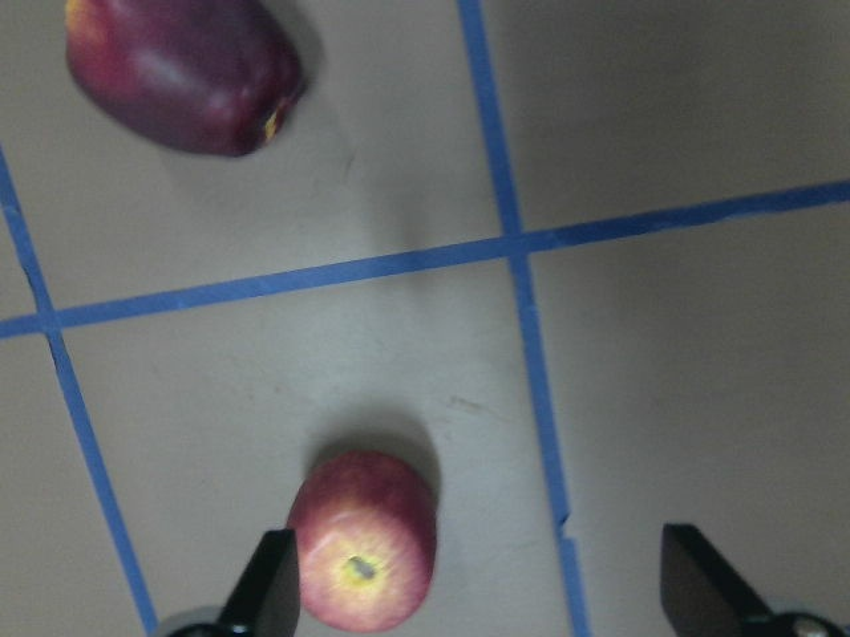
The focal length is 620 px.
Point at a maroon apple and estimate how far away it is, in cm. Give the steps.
Position in the image: (186, 74)
Edges: (73, 78), (302, 78)
Span in the image = 302 - 73 = 229 px
Physical span ≈ 8.6 cm
Depth = focal length · physical span / span in the image = 620 · 8.6 / 229 = 23.3 cm
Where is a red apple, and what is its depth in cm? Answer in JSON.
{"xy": [363, 556], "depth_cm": 26.8}
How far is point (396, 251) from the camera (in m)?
0.293
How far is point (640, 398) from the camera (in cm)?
30.4
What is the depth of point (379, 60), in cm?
27.3
